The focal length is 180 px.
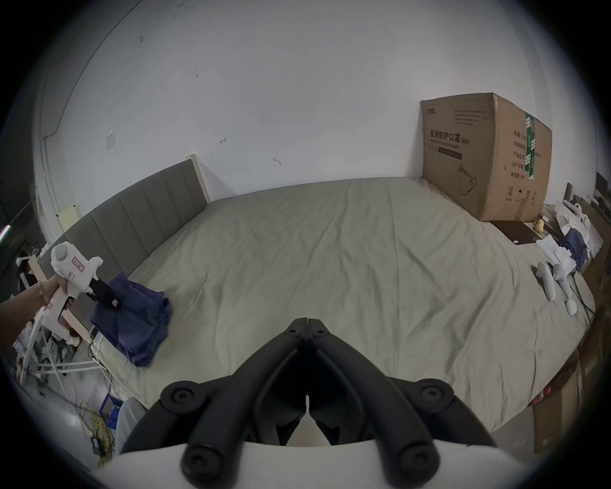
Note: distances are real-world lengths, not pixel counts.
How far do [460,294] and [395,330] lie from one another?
0.180 meters

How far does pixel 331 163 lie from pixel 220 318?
3.283 feet

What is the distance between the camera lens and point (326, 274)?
415 millimetres

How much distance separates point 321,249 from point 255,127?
3.011 feet

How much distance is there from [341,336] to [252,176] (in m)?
1.116

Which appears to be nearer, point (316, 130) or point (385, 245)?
point (385, 245)

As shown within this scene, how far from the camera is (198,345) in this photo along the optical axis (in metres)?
0.293

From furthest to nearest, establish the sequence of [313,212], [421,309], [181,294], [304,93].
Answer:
[304,93]
[313,212]
[181,294]
[421,309]

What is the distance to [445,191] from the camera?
2.352ft

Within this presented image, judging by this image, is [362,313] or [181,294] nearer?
[362,313]

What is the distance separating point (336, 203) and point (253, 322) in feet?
1.873

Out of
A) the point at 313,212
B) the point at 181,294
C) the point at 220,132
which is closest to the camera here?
the point at 181,294

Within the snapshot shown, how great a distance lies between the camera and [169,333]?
318 millimetres

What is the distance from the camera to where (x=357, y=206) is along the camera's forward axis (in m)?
0.691

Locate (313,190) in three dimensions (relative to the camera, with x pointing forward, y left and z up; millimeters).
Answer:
(943, -45, 294)

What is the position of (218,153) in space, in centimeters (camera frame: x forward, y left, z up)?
(103.8, 59.0, 61.7)

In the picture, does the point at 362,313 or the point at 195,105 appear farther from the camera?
the point at 195,105

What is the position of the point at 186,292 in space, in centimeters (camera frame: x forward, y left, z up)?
(43.1, 33.4, -13.4)

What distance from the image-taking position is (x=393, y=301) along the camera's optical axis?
1.041 ft

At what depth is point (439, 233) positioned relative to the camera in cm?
46.2

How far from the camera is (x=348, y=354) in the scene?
0.070m

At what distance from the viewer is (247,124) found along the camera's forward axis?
0.921 metres

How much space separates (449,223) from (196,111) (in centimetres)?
152.9
